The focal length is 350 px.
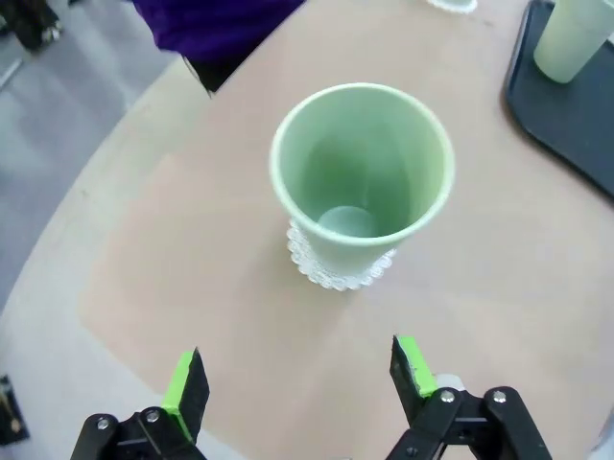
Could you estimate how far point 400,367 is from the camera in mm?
123

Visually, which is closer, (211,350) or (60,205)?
(211,350)

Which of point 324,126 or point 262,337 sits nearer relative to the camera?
point 324,126

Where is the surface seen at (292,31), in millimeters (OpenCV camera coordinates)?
(-11, -269, 398)

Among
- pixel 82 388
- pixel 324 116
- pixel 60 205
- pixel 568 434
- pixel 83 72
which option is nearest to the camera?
pixel 324 116

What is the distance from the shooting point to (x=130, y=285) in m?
0.31

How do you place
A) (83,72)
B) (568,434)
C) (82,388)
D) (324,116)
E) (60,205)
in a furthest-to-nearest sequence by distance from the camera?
(83,72) > (60,205) > (82,388) > (568,434) > (324,116)

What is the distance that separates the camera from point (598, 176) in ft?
1.05

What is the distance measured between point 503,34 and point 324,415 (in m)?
0.56

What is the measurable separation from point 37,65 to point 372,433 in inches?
106.75

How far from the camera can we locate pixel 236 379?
0.29 m

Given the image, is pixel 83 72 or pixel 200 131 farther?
pixel 83 72

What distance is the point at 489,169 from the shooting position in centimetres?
33.4

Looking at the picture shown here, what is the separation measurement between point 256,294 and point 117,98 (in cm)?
168.1

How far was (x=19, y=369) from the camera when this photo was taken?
110.0cm

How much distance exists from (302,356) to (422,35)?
419 millimetres

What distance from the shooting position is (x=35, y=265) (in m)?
1.24

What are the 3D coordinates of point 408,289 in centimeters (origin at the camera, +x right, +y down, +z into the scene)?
(9.7, 4.7, 30.3)

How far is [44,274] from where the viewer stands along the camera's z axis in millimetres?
1222

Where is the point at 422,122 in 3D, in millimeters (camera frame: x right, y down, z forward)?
(65, -62, 173)

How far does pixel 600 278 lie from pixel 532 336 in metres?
0.13

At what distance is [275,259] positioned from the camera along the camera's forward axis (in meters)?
0.32

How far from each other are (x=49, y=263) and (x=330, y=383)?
57.81 inches
